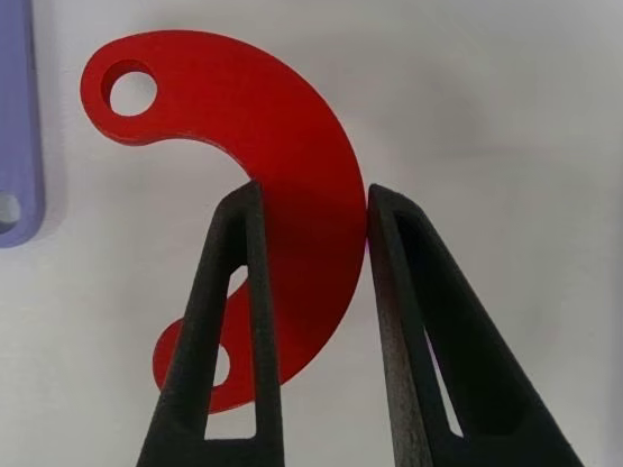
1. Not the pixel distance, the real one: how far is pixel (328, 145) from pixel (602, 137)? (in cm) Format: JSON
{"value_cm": 8}
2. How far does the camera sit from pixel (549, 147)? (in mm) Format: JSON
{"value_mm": 179}
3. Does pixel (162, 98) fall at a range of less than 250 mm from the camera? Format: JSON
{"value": true}
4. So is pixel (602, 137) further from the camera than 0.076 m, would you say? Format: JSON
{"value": true}
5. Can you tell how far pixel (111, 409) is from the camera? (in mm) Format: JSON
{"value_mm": 171}
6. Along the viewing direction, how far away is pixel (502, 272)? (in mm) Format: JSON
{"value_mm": 178}
